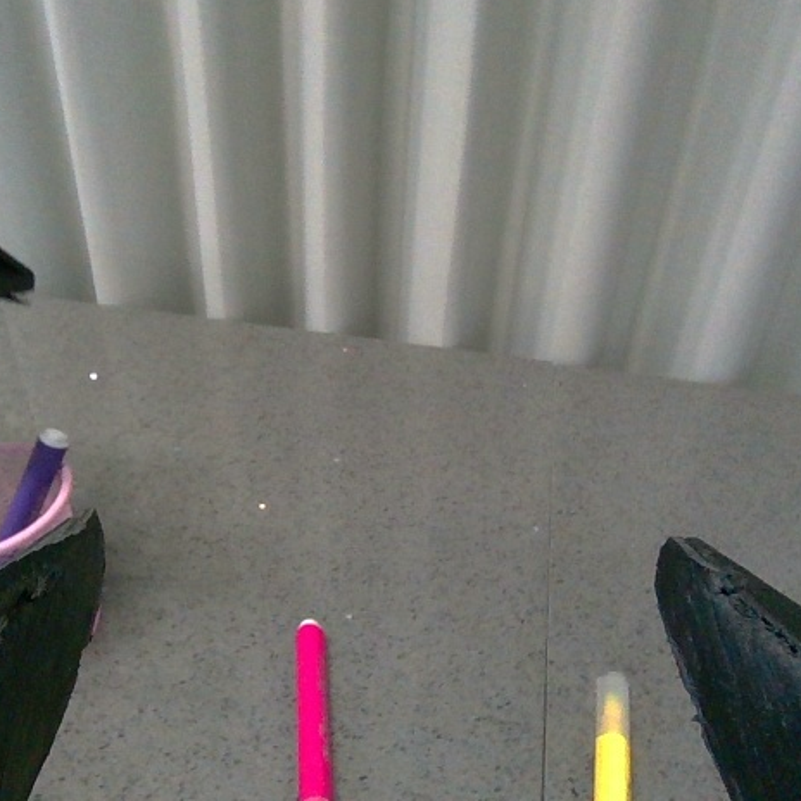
In this photo, which edge of the yellow marker at <611, 736> faces toward the purple pen at <52, 446>: left or right? -> left
A gripper sweeps horizontally across the image from the right edge to the left edge. Which does it pass first, the pink pen at <313, 715> or the yellow marker at <611, 736>? -> the yellow marker
To move the purple pen at <52, 446> off the picture by the shortest route, should it be slid left or right? -> left
